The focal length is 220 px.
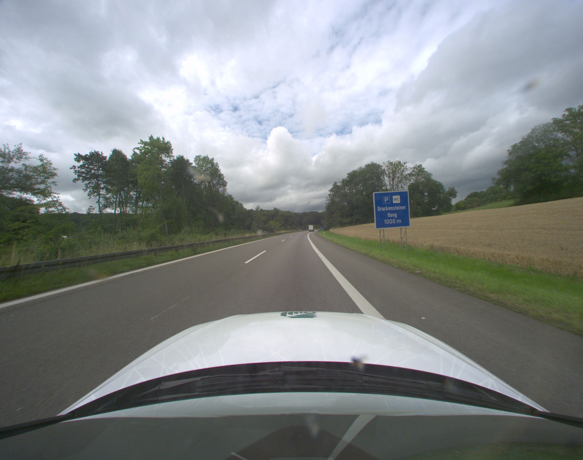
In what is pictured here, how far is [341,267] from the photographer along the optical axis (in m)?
8.96

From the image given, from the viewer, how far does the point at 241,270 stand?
8.27 m

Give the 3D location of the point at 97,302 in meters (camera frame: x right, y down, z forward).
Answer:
(-4.29, 1.59, 4.73)

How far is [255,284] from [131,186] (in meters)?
57.1

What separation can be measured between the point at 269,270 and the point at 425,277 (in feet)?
17.1

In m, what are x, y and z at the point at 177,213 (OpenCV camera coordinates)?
(-20.25, -2.50, 37.39)

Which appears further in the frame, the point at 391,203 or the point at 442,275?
the point at 391,203

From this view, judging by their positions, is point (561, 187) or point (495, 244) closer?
point (495, 244)

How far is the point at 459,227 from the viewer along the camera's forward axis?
25.9 meters

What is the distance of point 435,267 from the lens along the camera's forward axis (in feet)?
24.7

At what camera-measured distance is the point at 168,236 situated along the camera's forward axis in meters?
16.0

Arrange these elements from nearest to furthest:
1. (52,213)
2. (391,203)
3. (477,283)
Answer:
(477,283), (391,203), (52,213)

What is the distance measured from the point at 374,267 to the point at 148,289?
7.62 meters

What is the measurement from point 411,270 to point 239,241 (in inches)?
794

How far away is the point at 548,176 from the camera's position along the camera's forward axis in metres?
49.6

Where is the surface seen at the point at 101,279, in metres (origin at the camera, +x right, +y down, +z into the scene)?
(-6.24, 1.63, 7.02)

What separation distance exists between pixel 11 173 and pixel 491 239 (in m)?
36.0

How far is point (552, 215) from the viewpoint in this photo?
76.1ft

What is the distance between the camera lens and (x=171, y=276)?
7351mm

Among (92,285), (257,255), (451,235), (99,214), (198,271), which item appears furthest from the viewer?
(99,214)

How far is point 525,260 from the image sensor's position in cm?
990

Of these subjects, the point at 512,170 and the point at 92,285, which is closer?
the point at 92,285

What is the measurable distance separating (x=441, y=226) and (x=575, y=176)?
4394 cm
